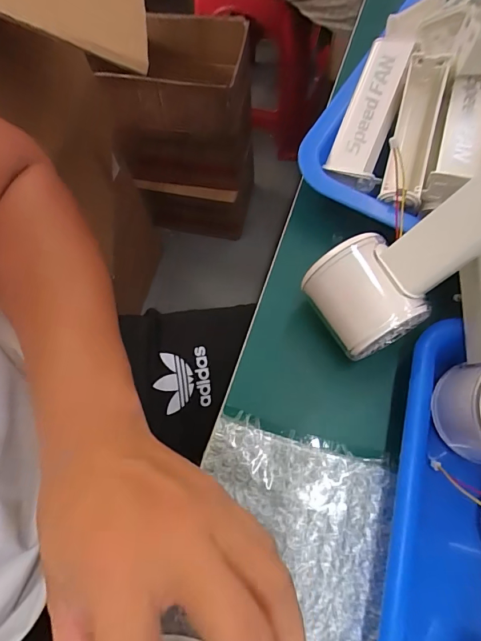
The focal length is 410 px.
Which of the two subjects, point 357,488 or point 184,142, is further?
point 184,142

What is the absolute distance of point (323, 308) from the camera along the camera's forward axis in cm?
25.4

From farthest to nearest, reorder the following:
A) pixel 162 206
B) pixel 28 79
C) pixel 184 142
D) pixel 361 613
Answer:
1. pixel 162 206
2. pixel 184 142
3. pixel 28 79
4. pixel 361 613

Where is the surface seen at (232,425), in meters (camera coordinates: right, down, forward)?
(-0.005, 0.066, 0.258)

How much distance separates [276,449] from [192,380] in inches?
8.18

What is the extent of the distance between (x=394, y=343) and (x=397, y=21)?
0.24 m

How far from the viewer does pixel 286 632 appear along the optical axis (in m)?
0.15

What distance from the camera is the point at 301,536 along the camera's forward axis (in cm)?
23.1

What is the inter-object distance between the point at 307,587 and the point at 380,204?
9.29 inches

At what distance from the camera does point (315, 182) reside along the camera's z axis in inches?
11.43

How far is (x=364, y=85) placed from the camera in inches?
11.34

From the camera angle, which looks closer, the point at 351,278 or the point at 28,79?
the point at 351,278

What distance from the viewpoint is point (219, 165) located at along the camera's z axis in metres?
0.90

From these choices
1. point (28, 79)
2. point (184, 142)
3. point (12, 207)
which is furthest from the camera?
point (184, 142)

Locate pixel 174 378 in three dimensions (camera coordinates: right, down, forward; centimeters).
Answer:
(-7.1, 6.2, 43.8)

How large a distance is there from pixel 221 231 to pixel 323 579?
938mm

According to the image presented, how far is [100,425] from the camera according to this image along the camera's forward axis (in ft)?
0.69

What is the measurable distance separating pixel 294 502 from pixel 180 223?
3.077 feet

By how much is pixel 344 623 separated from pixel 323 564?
0.03 metres

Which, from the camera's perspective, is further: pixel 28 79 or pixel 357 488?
pixel 28 79

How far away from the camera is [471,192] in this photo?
200 millimetres

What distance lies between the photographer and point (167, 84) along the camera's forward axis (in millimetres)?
738

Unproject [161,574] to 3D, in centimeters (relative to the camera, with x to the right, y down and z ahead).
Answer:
(-2.9, 9.5, 15.3)
